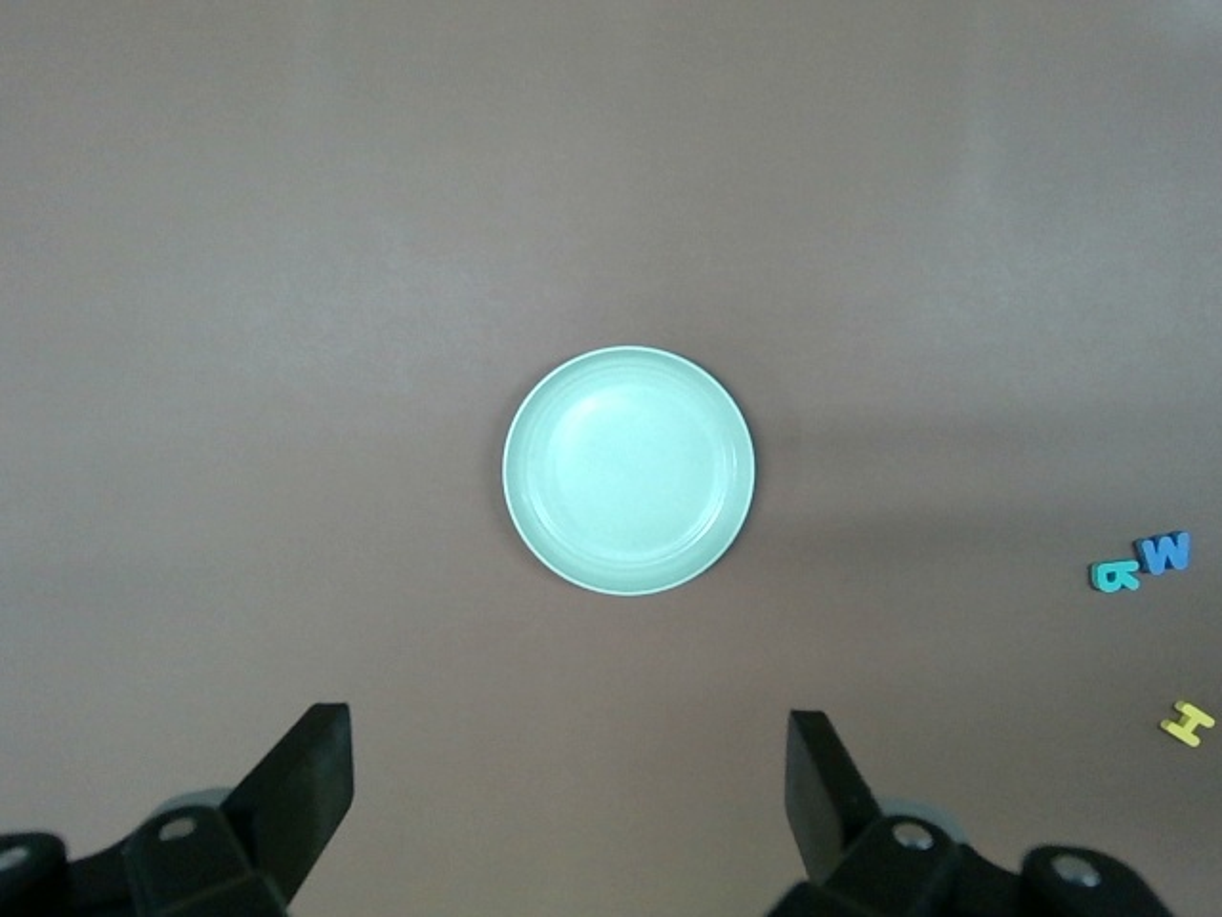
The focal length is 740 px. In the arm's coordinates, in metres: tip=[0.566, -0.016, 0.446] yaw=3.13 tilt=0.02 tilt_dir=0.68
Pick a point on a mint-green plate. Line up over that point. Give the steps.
Mint-green plate: at (631, 459)
Going straight down, the gripper lands at: (612, 488)
Offset right in the image ≈ 0.016 m
Offset up in the image ≈ 0.024 m
Image right, in the arm's axes = (cos(yaw), sin(yaw)) = (cos(3.13), sin(3.13)) = (-1.000, 0.012)
Image up, in the arm's axes = (-sin(yaw), cos(yaw)) = (-0.012, -1.000)
Move = offset right · image right + offset up · image up = 0.016 · (-1.000, 0.012) + 0.024 · (-0.012, -1.000) = (-0.016, -0.024) m
Target = tip + move = (0.566, -0.016) + (-0.016, -0.024) = (0.550, -0.040) m
Distance to move = √((-0.016)² + (-0.024)²) = 0.029 m
Lined up to begin with (within 0.02 m)? 0.029 ≥ 0.02, so no
